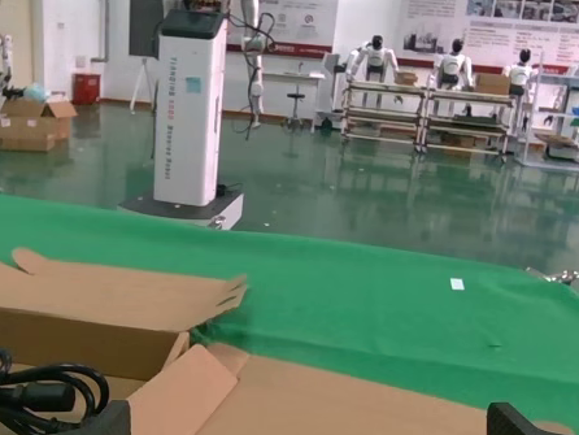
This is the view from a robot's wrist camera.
**Question:** Range to point (453, 177), in m?
**Answer:** approx. 4.97 metres

**Question:** Could you check if point (412, 117) is closer to the camera than 3.2 metres?
**Answer:** nope

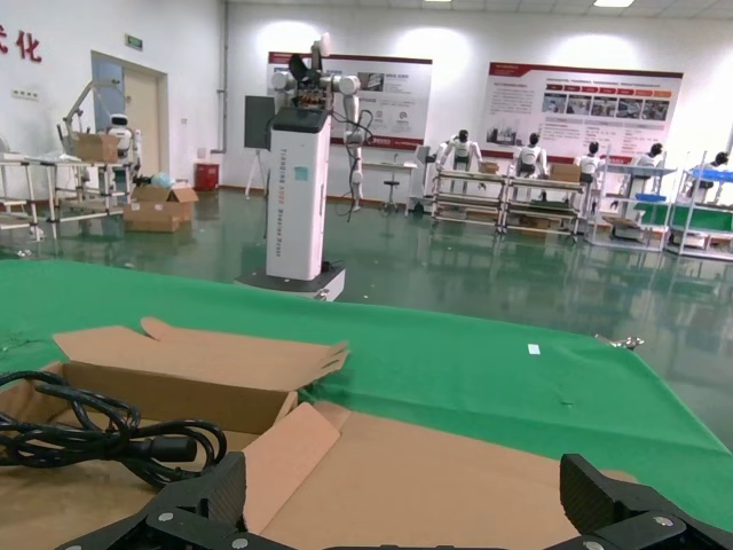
**Question:** Range to point (569, 141), in m?
**Answer:** approx. 6.16 metres

**Question:** Could you check if point (78, 410) is closer to the camera than 0.23 metres?
**Answer:** nope

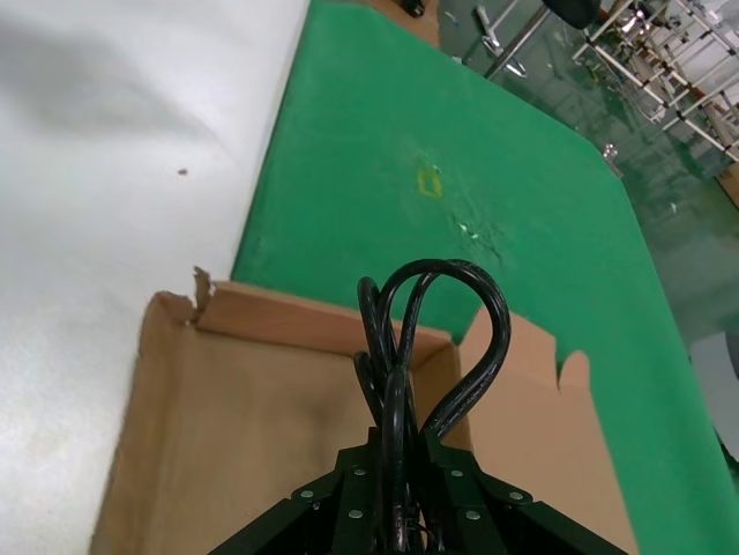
**Question:** Range to point (58, 94), in m?
**Answer:** approx. 0.34 metres

**Question:** Could you check if point (67, 386) is closer to the camera than 0.62 metres?
**Answer:** yep

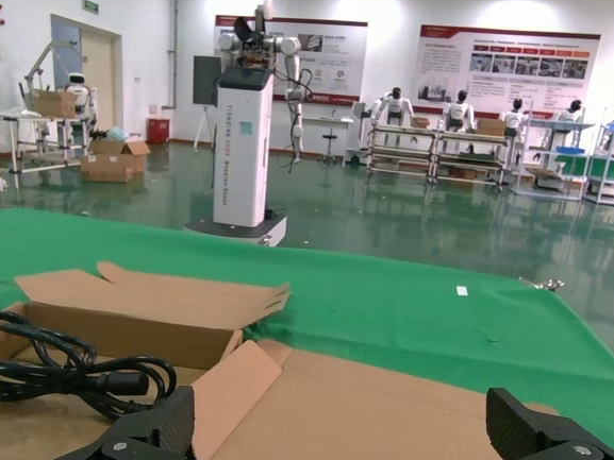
**Question:** Range to point (560, 199), in m?
**Answer:** approx. 5.46 metres

**Question:** Could you check if point (576, 409) is closer to the camera than 0.3 metres?
**Answer:** nope

